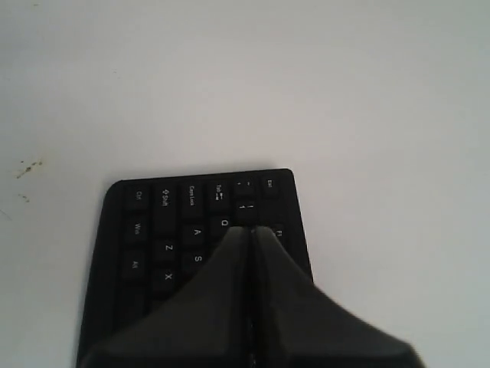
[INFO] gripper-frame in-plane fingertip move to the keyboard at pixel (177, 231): 4.6 cm left, then 5.6 cm down.
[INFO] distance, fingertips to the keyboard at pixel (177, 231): 14.6 cm.
